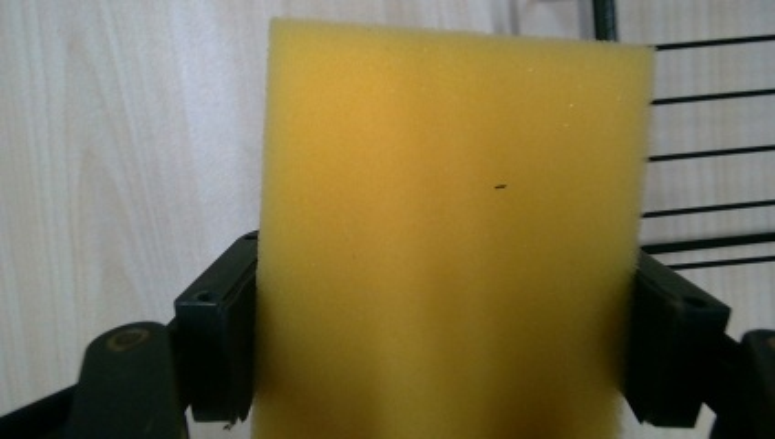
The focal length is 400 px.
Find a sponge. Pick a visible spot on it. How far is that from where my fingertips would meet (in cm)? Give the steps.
Where the fingertips would meet: at (418, 242), depth ≈ 11.2 cm
Sponge: at (452, 238), depth ≈ 6.0 cm
Forward = object depth − fingertip depth = 6.0 − 11.2 = -5.2 cm
Right of the fingertips ≈ 0.1 cm
Down from the fingertips ≈ -0.4 cm
Straight-line distance = √(forward² + right² + down²) = √((-5.2)² + 0.1² + (-0.4)²) = 5.2 cm
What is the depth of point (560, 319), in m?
0.06
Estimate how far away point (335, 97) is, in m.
0.06
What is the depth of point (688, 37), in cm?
16.1
